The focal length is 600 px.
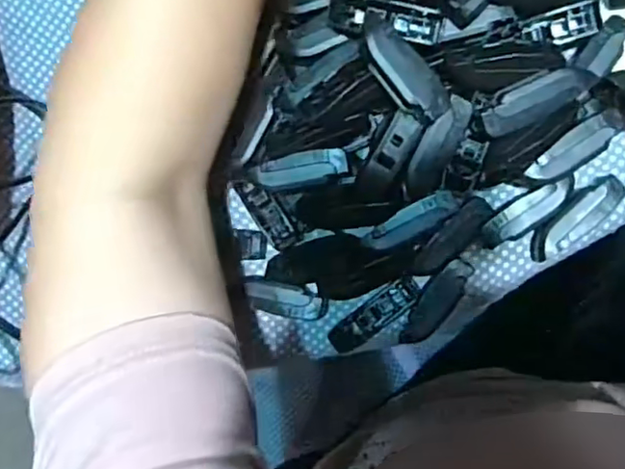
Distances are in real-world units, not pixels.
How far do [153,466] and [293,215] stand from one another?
162 millimetres

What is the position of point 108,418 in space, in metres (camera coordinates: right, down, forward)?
(-0.070, 0.064, 0.211)

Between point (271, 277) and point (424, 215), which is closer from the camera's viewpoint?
point (424, 215)

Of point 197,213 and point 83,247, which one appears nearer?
point 83,247

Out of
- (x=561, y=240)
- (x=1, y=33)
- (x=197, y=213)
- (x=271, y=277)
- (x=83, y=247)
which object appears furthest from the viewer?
(x=1, y=33)

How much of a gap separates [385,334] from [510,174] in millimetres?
109

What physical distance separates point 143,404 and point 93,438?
19 mm

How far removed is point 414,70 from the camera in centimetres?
27.3

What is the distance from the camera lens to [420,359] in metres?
0.585

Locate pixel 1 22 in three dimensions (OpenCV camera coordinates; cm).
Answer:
(-18.9, -12.8, 39.9)

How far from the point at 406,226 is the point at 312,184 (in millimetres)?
55

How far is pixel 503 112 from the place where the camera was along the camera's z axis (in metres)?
0.272

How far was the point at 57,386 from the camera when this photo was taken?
221 millimetres

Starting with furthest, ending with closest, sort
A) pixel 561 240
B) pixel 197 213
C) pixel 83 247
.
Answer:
pixel 561 240, pixel 197 213, pixel 83 247

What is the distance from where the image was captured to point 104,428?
21.0 centimetres

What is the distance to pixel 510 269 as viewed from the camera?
318mm

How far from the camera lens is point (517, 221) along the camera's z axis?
0.994ft

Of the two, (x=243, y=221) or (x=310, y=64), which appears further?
(x=243, y=221)

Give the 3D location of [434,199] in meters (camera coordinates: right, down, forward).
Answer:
(0.061, -0.017, 0.294)

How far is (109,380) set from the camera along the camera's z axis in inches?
8.55

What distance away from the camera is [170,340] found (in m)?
0.231

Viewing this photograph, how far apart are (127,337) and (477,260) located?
18.7cm

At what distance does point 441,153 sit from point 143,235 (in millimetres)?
147
